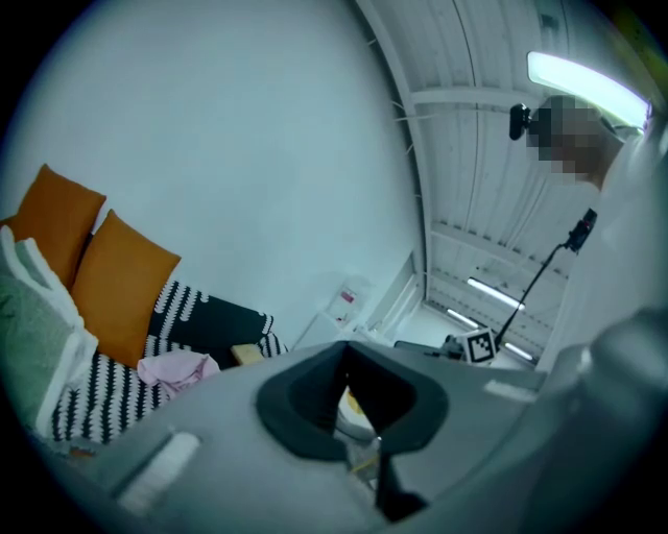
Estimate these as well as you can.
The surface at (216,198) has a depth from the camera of 72.8 cm.
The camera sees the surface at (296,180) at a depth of 101.9 cm.
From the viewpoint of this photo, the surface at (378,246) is 205.4 cm away.
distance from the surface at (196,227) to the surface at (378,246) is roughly 190.9 cm
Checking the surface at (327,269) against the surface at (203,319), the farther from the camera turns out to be the surface at (327,269).
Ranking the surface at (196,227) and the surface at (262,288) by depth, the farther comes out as the surface at (262,288).
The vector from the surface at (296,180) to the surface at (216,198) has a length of 54.3 cm.
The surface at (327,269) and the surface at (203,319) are 113.1 cm apart.
